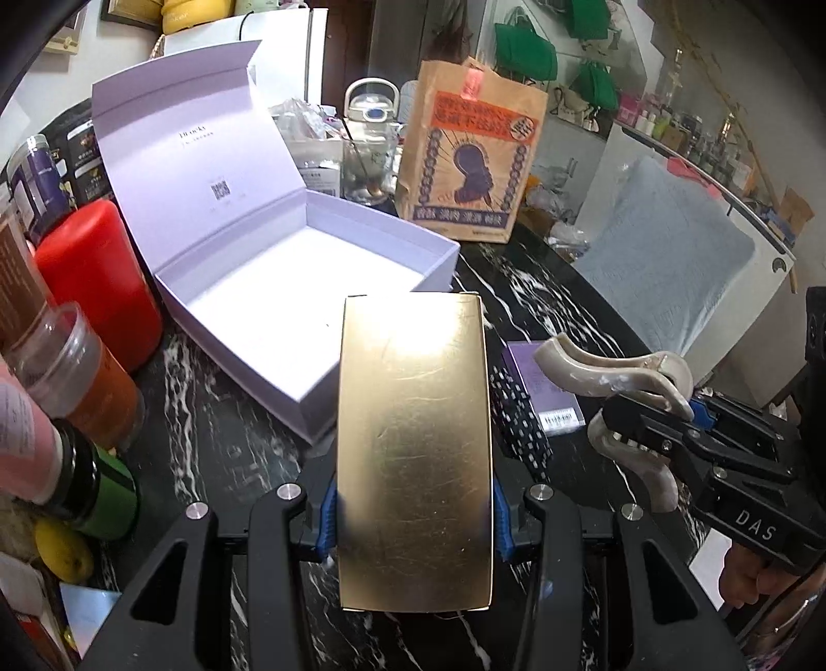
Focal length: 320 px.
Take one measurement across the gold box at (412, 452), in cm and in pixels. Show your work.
Physical size ≈ 4.3 cm
Edge pixels: (337, 452), (490, 452)
Apparent size = 490 - 337 = 153 px
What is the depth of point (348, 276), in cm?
33.3
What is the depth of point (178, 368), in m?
0.24
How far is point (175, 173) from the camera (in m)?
0.23
